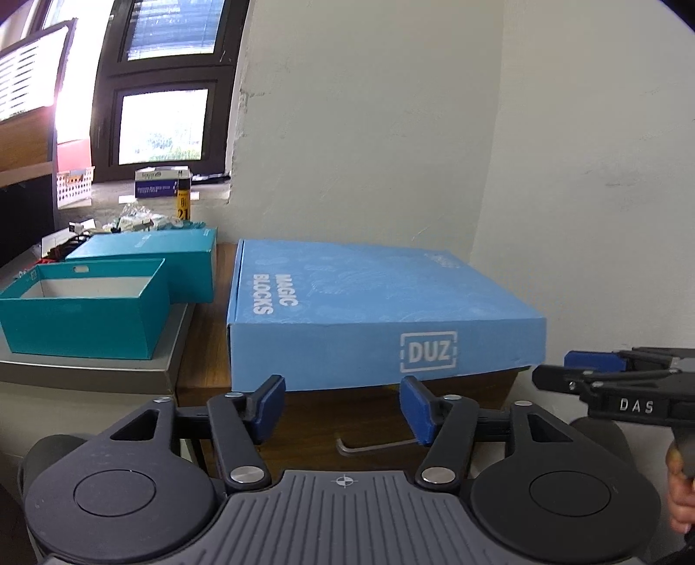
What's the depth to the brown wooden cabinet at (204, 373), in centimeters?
approximately 25.8 cm

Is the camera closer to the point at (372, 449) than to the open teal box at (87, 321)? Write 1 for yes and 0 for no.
0

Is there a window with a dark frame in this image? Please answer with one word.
Yes

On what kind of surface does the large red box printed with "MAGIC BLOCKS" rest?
The box printed with "MAGIC BLOCKS" is blue rather than red, and it rests on a brown wooden surface.

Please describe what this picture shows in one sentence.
A black gripper is positioned in front of work surfaces that hold several cardboard boxes, with a pale wall behind them.

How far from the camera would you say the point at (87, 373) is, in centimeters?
approximately 19.1 cm

